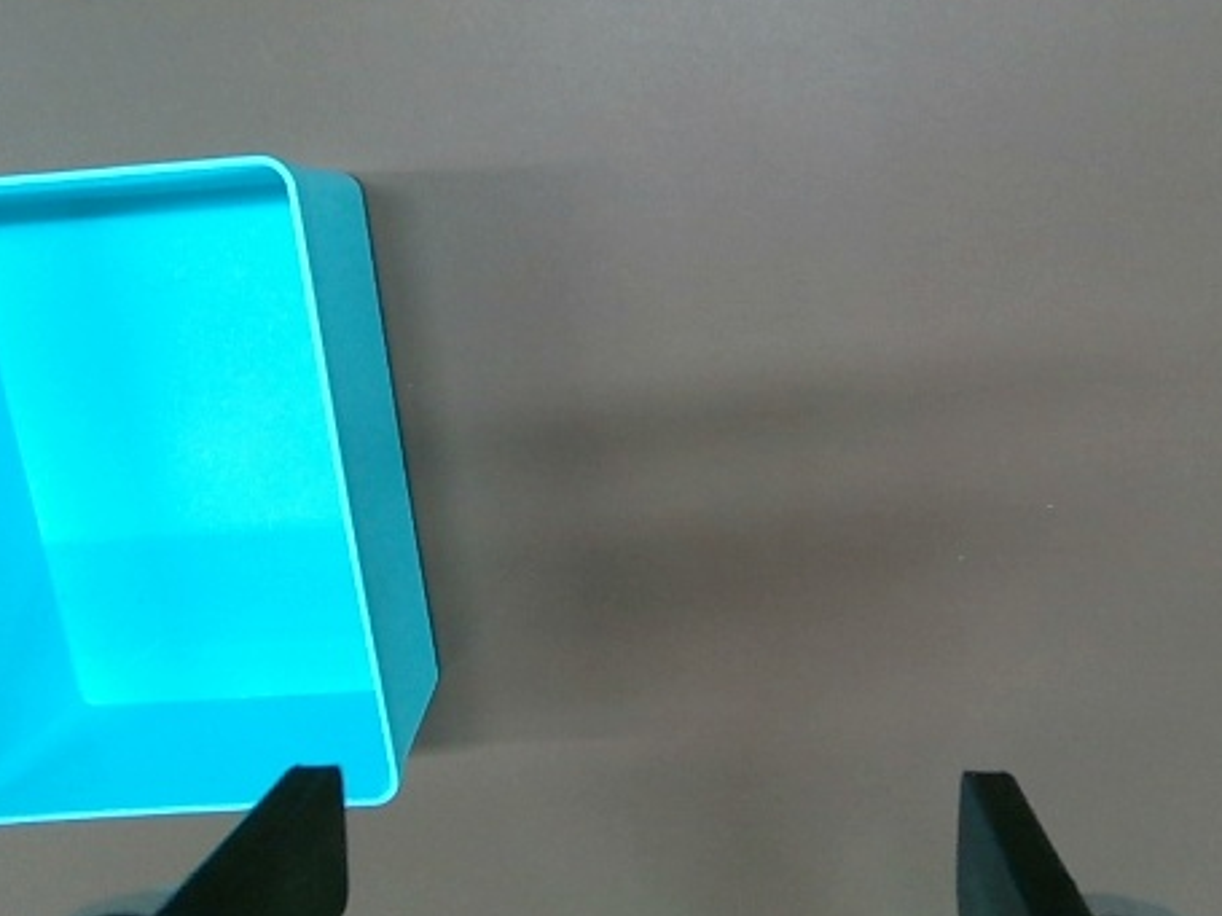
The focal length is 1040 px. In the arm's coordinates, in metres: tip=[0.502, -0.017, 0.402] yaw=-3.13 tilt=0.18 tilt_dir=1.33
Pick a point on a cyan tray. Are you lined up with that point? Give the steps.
Cyan tray: at (385, 474)
Spot straight below the gripper: (737, 318)
Offset right in the image ~ -0.184 m
Offset up in the image ~ -0.072 m
Image right, in the arm's axes = (cos(yaw), sin(yaw)) = (cos(-3.13), sin(-3.13)) = (-1.000, -0.012)
Image up, in the arm's axes = (-sin(yaw), cos(yaw)) = (0.012, -1.000)
Move = offset right * image right + offset up * image up = -0.184 * (-1.000, -0.012) + (-0.072) * (0.012, -1.000) = (0.183, 0.074) m
New position = tip + move = (0.502, -0.017) + (0.183, 0.074) = (0.685, 0.057) m
Length of the move = sqrt(0.183**2 + 0.074**2) = 0.197 m
Lined up (within 0.02 m)? 0.197 >= 0.02, so no
